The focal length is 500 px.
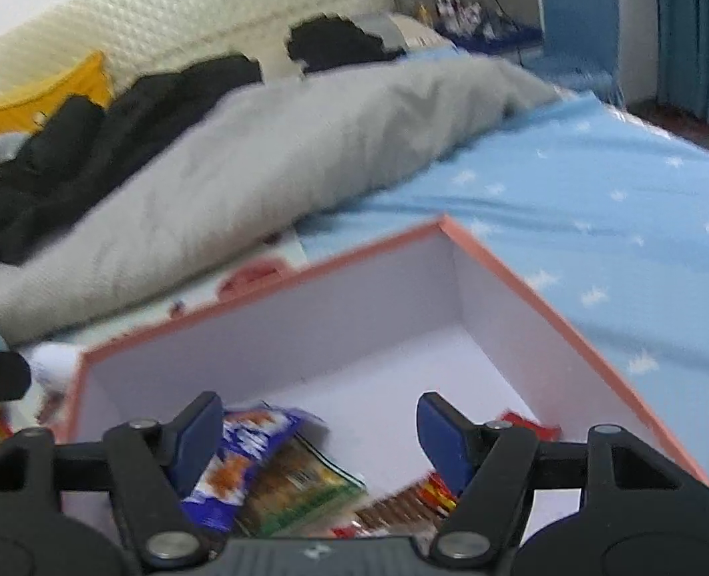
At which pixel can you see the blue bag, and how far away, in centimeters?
(239, 459), 32.4 centimeters

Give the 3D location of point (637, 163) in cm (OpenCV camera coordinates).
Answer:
(42.3, -18.2, 63.1)

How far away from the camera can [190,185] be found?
0.674 meters

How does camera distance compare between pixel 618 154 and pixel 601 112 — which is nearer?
pixel 618 154

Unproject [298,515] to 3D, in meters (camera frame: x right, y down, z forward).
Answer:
(-0.036, 0.156, 0.312)

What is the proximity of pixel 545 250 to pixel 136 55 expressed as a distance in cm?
169.4

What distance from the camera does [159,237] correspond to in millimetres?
607

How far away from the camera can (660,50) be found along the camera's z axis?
176.9 cm

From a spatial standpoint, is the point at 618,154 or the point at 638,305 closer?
the point at 638,305

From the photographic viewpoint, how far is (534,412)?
365 mm

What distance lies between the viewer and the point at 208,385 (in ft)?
1.383

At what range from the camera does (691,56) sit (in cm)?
163.9

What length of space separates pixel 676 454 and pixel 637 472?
161 millimetres

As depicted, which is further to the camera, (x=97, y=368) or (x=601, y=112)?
(x=601, y=112)

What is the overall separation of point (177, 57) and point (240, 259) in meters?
1.396

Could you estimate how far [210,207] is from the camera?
613mm

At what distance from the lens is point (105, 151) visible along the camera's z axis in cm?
76.0

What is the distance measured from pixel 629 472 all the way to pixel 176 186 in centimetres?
70.5
